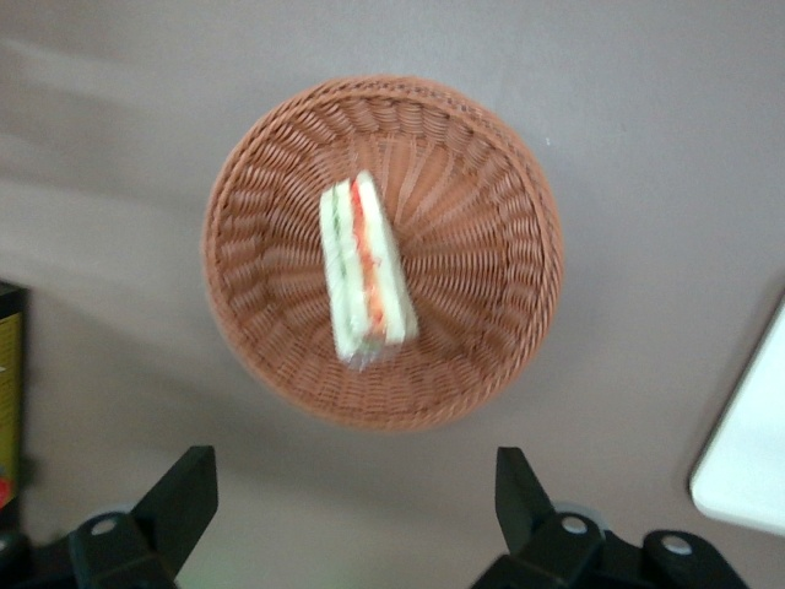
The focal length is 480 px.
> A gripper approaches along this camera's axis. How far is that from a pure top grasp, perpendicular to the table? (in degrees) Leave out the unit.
17
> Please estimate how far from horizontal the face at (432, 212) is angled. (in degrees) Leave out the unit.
0
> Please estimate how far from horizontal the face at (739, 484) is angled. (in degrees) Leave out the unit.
0
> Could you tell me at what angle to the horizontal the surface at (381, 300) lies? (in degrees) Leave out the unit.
40
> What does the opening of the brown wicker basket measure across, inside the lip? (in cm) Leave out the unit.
27
